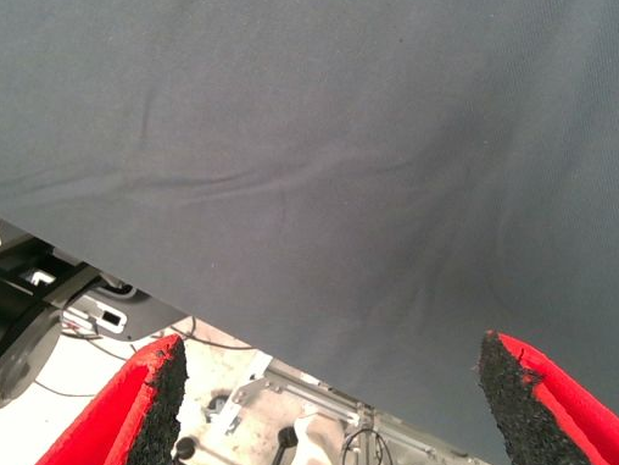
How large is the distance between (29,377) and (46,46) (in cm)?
49.2

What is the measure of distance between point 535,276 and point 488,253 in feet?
0.090

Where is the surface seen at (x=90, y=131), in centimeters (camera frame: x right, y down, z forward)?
(-10.6, -4.9, 22.3)

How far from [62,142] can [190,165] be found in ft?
0.214

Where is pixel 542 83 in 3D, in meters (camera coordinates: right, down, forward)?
(0.098, -0.062, 0.199)

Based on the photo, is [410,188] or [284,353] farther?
[284,353]

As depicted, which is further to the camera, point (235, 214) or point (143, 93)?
point (235, 214)

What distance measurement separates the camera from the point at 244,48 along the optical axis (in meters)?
0.203

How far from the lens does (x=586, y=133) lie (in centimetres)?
20.7

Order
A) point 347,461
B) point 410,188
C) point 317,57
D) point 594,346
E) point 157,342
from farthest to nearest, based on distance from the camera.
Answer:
point 347,461 > point 594,346 > point 410,188 > point 317,57 > point 157,342

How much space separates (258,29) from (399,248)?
120 mm

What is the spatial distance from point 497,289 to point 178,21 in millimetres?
197

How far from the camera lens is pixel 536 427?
0.079 metres

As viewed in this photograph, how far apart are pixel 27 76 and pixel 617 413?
34.9 cm

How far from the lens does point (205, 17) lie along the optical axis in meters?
0.199

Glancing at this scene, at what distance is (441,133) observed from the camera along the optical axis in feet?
0.694

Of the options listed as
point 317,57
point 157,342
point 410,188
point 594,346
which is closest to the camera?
point 157,342

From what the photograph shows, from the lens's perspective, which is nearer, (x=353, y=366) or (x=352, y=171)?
(x=352, y=171)

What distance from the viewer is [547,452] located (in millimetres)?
75

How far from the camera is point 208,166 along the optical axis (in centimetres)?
22.7

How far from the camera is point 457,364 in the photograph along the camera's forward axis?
25.9 cm

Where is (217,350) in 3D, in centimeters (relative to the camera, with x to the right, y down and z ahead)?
(-31.5, 40.4, 159.1)

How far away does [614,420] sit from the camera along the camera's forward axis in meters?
0.071
